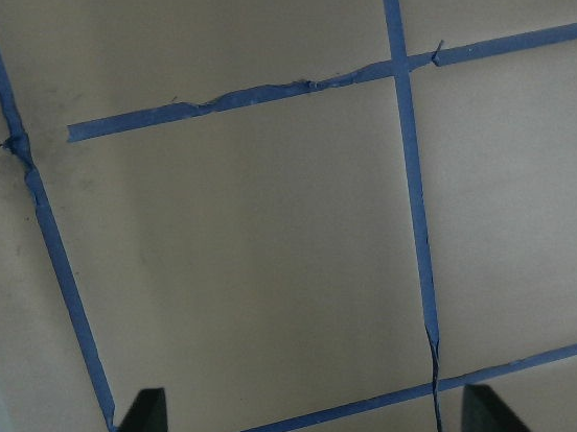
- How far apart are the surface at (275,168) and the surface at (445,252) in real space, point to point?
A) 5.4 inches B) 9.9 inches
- A)
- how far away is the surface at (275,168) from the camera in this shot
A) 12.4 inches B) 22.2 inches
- A)
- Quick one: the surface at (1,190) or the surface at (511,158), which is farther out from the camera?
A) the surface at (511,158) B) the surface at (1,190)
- A)
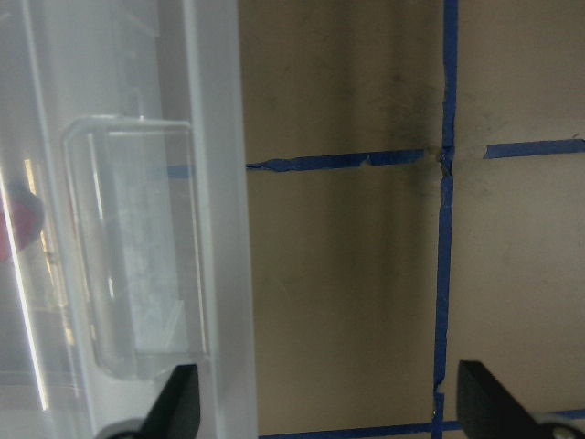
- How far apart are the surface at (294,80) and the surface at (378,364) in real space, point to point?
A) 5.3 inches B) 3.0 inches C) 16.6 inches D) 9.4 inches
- D)
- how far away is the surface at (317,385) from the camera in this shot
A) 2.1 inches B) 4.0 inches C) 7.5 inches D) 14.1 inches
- D)
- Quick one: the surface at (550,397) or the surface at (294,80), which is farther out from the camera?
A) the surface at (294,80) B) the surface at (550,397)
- B)
